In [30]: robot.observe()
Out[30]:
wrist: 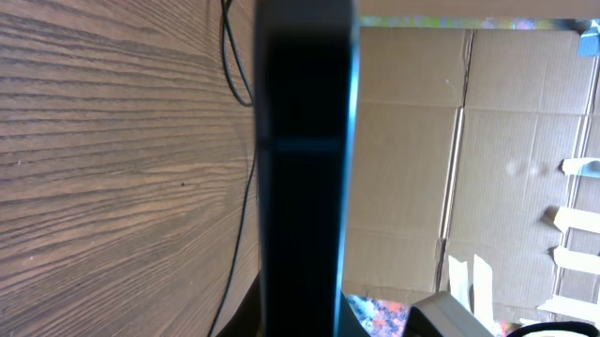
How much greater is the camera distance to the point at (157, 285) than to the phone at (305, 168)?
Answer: The range offset of the point at (157, 285) beyond the phone at (305, 168) is 9.6 inches.
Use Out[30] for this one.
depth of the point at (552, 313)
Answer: The point at (552, 313) has a depth from the camera of 33.8 inches.
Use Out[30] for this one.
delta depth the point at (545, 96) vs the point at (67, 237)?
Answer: The depth of the point at (545, 96) exceeds that of the point at (67, 237) by 24.2 inches.
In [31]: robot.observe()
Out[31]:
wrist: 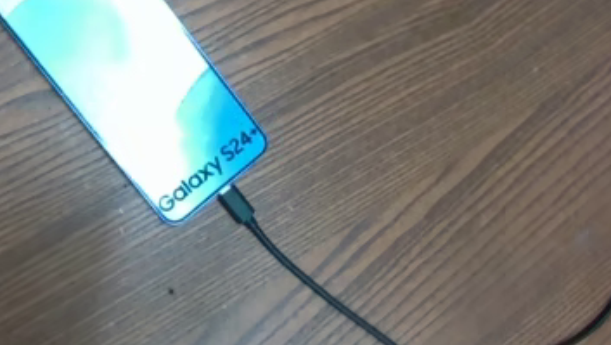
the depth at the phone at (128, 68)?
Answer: The distance between the lens and the phone at (128, 68) is 11.7 inches.
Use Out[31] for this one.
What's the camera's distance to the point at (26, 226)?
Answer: The camera depth at the point at (26, 226) is 11.1 inches.
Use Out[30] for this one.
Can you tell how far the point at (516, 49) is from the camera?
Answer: Relative to the camera, the point at (516, 49) sits at a depth of 32.1 inches.
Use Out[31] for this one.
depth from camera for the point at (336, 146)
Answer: From the look of it, the point at (336, 146) is 13.8 inches from the camera.
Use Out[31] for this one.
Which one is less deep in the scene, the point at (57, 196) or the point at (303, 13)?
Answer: Weighing the point at (57, 196) against the point at (303, 13) for camera distance, the nearer is the point at (57, 196).
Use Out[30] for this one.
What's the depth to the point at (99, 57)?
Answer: Looking through the camera, the point at (99, 57) is about 8.2 inches away.
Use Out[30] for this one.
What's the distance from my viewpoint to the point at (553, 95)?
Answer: The camera sees the point at (553, 95) at a depth of 31.8 inches.
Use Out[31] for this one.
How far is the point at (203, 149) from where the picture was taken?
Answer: The point at (203, 149) has a depth from the camera of 12.2 inches.
